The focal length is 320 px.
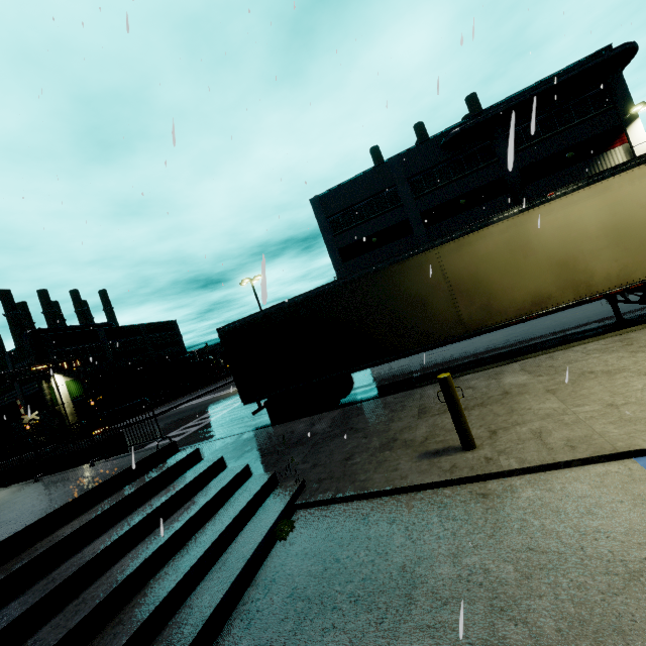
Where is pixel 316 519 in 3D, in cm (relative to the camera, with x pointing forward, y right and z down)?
(475, -10, 289)

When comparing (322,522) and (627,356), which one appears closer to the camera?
(322,522)

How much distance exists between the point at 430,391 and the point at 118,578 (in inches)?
285

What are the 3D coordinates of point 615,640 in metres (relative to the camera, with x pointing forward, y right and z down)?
(2.14, 1.94, 2.11)

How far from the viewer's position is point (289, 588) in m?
3.60

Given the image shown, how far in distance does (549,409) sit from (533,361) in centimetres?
307

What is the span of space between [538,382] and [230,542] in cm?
636

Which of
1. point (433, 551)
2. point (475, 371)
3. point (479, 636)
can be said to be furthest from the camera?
point (475, 371)

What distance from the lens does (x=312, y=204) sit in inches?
1240

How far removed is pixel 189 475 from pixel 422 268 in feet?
24.3

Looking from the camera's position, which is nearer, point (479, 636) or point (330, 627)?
point (479, 636)

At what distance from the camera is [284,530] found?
14.6 ft

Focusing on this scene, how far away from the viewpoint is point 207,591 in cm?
366

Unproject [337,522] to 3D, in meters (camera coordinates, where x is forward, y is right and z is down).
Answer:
(4.50, 0.20, 2.78)

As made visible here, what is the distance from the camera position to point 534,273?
8.15 m

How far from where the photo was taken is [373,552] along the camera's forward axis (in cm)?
369

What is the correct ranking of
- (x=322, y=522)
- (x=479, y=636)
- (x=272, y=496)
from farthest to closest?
1. (x=272, y=496)
2. (x=322, y=522)
3. (x=479, y=636)

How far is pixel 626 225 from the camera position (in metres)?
7.48

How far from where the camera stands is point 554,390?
5984 millimetres

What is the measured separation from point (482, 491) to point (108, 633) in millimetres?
4339

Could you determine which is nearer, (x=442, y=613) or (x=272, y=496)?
(x=442, y=613)

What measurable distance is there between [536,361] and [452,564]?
250 inches

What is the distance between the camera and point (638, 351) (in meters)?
6.36
